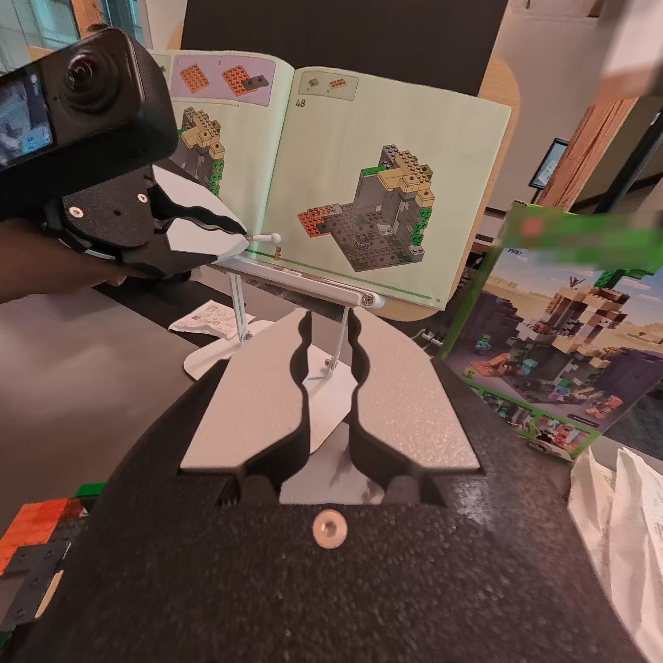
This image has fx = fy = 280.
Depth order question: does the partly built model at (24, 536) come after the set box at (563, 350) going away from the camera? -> no
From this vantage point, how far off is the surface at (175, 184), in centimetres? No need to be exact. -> ~21 cm
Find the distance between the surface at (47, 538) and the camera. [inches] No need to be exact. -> ~9 in
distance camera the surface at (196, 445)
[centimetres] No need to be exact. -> ~7 cm
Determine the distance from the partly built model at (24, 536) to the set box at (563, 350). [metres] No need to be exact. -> ~0.52 m
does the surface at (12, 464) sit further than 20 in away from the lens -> no
